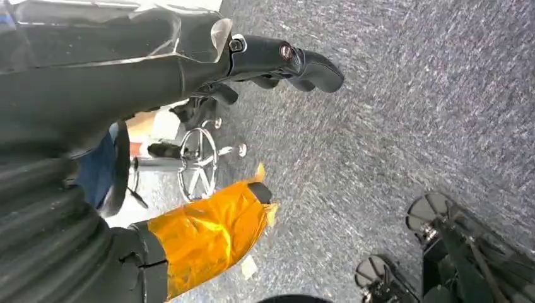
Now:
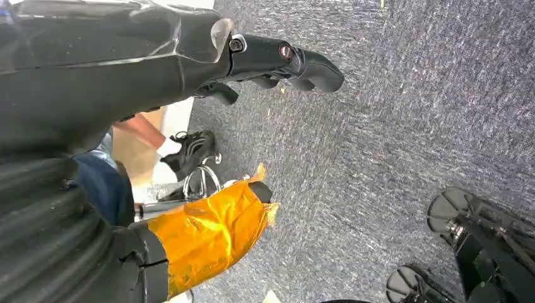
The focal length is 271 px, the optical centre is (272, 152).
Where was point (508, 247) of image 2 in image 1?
[472, 256]
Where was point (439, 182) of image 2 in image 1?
[425, 184]
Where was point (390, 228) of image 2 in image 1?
[371, 218]
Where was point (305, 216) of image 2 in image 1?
[293, 194]
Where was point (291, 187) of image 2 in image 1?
[284, 164]
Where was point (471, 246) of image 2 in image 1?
[439, 250]
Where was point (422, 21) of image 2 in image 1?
[445, 19]
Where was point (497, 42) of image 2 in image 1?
[514, 55]
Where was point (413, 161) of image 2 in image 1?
[405, 160]
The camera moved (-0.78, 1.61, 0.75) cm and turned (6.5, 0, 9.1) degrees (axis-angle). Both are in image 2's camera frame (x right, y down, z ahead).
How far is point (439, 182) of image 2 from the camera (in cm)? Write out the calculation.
In image 1: (425, 184)
Lens distortion: small
With the camera's turn undone = (425, 184) rotated by (-6.5, 0, -9.1) degrees = (433, 190)
Shift in y = 190 - 182 = 8 px, too small to triangulate
Depth by eye ≈ 51.0 cm
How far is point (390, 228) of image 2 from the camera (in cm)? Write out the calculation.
In image 1: (371, 218)
Lens distortion: small
With the camera's turn undone = (371, 218) rotated by (-6.5, 0, -9.1) degrees = (386, 234)
Shift in y = 234 - 228 = 6 px, too small to triangulate
Depth by eye ≈ 57.9 cm
